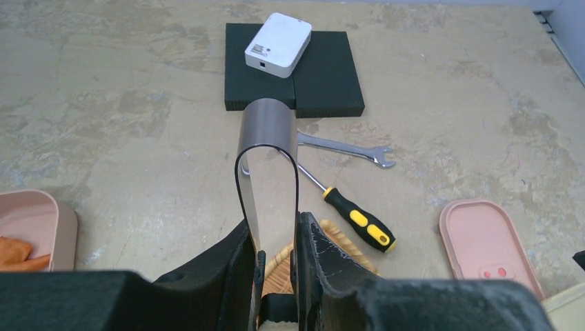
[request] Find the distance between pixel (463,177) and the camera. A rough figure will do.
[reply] 42 centimetres
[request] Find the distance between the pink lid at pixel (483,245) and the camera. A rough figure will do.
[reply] 37 centimetres
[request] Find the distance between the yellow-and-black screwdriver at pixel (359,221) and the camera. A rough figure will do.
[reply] 35 centimetres
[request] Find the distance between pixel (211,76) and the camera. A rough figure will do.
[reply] 46 centimetres
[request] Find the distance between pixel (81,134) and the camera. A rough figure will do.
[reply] 39 centimetres
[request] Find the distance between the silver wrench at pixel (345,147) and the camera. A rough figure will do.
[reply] 42 centimetres
